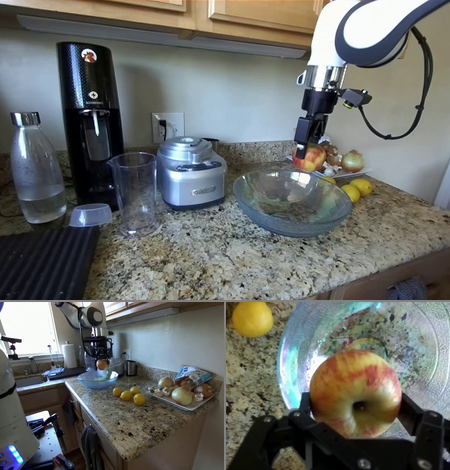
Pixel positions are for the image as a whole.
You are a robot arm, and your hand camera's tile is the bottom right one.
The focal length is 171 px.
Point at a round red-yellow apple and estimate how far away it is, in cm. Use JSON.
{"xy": [355, 394], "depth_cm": 13.2}
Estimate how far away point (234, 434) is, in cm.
40.9
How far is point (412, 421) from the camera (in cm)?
13.0
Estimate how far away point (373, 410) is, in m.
0.14
